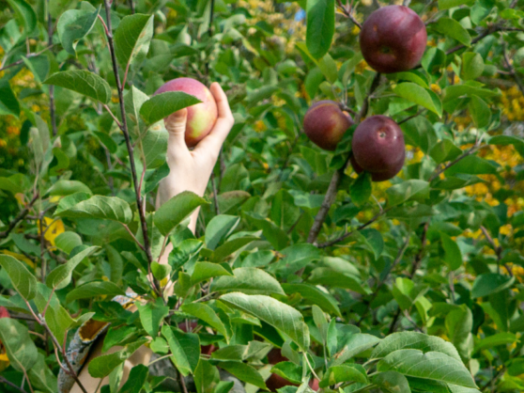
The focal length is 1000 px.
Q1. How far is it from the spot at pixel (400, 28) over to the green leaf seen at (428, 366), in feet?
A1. The direct distance between the spot at pixel (400, 28) and the green leaf seen at (428, 366) works out to 1.7 ft.

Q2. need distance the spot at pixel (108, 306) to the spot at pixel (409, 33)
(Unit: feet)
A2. The direct distance between the spot at pixel (108, 306) and the spot at pixel (409, 33) works out to 1.8 ft.

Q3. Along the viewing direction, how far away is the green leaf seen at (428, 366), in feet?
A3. The photo places the green leaf seen at (428, 366) at a depth of 3.1 ft.

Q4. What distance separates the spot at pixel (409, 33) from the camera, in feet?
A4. The distance between the lens and the spot at pixel (409, 33) is 4.2 ft.

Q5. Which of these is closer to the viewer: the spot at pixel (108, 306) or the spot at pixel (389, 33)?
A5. The spot at pixel (108, 306) and the spot at pixel (389, 33) differ in depth, and the closer of them is the spot at pixel (108, 306).

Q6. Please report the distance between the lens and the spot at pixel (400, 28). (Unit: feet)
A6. The distance between the lens and the spot at pixel (400, 28) is 4.2 ft.

